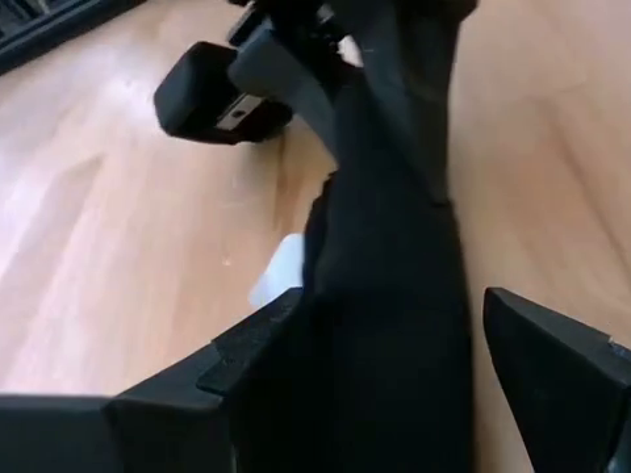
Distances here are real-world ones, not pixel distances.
Input: what is distance between the point at 334,103 and the point at 71,25
Roughly is fine.
Output: 547 mm or so.
Input: Estimate depth: the point at 55,436. Roughly is fine.
Output: About 38 mm.
Input: Estimate the distance from the camera to the point at 154,179. Roughly is fine.
Output: Maybe 273 mm.
Input: Is the point at 618,413 located more distant from the camera compared to the point at 267,200? Answer yes or no.
Output: No
Input: Given 100 mm, is the point at 55,276 nearer the camera than that? Answer yes or no.
Output: No
